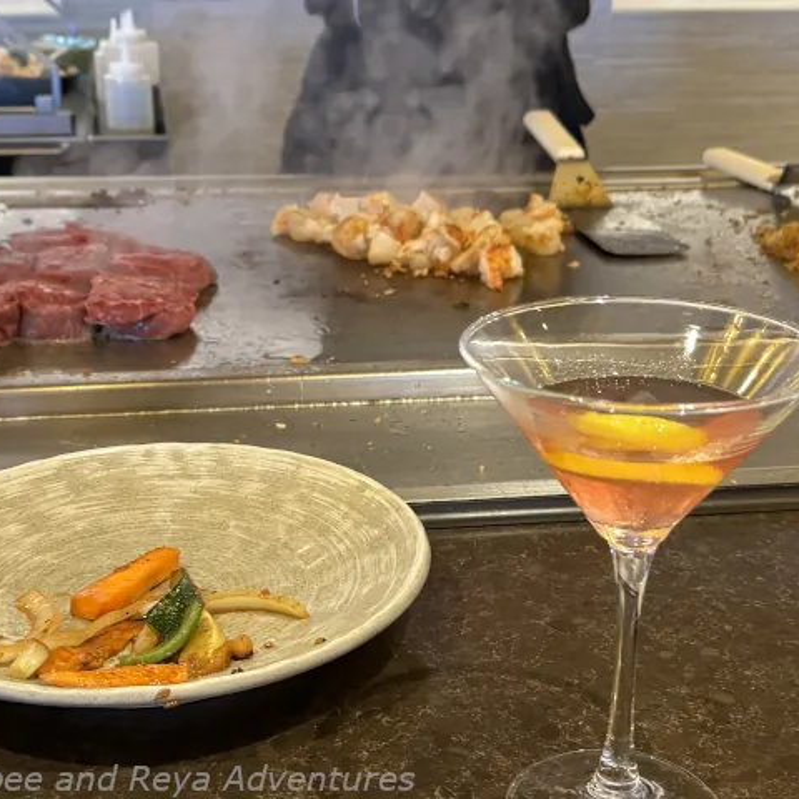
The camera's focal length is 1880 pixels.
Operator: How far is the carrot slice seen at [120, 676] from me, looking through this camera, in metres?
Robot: about 0.797 metres
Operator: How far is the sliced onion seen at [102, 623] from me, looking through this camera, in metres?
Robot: about 0.835 metres
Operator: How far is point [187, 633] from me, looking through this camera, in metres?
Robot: about 0.817 metres
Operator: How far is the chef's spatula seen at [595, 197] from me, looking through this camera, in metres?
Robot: about 1.473 metres
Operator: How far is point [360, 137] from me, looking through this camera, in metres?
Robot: about 1.686 metres
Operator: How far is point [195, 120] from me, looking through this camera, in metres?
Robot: about 1.880 metres
